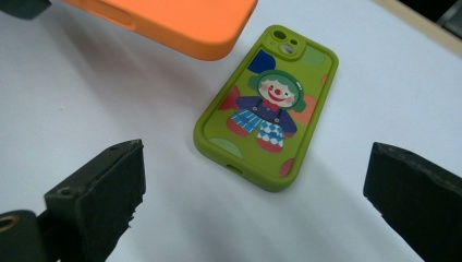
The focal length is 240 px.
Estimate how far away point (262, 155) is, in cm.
15.7
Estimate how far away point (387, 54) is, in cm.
25.3
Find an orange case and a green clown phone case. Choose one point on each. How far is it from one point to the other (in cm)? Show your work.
Orange case: pixel (197, 26), depth ≈ 10.4 cm
Green clown phone case: pixel (254, 129), depth ≈ 16.6 cm
Offset in the image plane ≈ 5.4 cm
Depth offset = 16.6 − 10.4 = 6.2 cm
Total distance = √(offset in the image plane² + depth offset²) = √(5.4² + 6.2²) = 8.2 cm
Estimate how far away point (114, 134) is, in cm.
15.9
